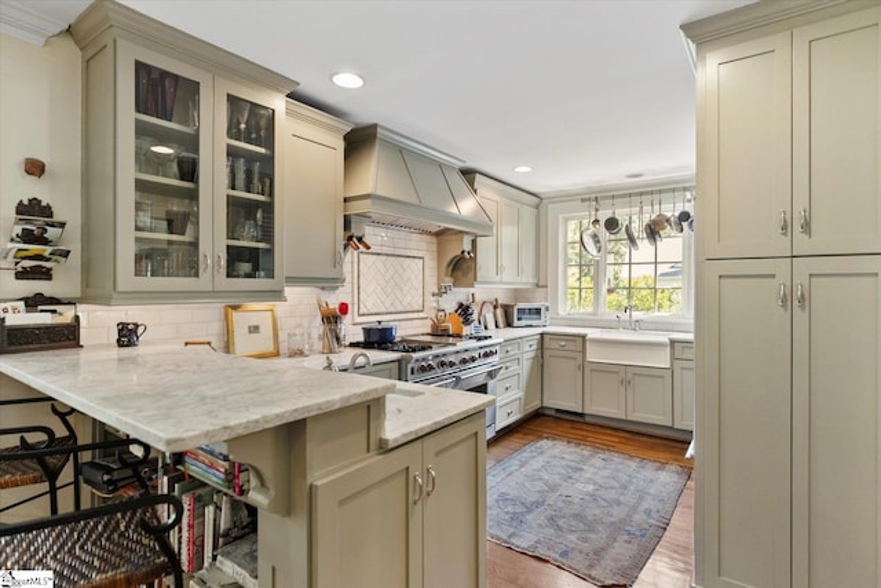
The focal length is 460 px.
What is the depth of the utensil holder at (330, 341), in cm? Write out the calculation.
Edge pixels: (329, 325), (330, 353)
Real span ≈ 19.2 cm
Span in the image = √((330 - 329)² + (353 - 325)²) = 28 px
Depth = focal length · real span / span in the image = 460 · 19.2 / 28 = 315.4 cm
